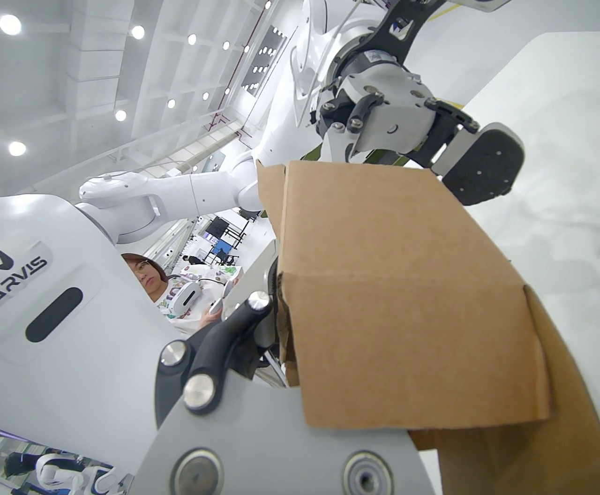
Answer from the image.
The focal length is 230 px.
Is the separation between the point at [117, 361] and the camera under 0.17 m? Answer: no
Is the separation between the point at [172, 80] and the camera under 10 m? Answer: yes
Is the separation between the point at [394, 407] and the camera under 0.04 m? Answer: no
Is the separation between the point at [236, 224] and the camera under 3 m? Answer: no
Is the separation between the point at [241, 143] and the camera under 11 m? Answer: yes
Is the separation between the point at [191, 136] and the camera under 4 m? Answer: no
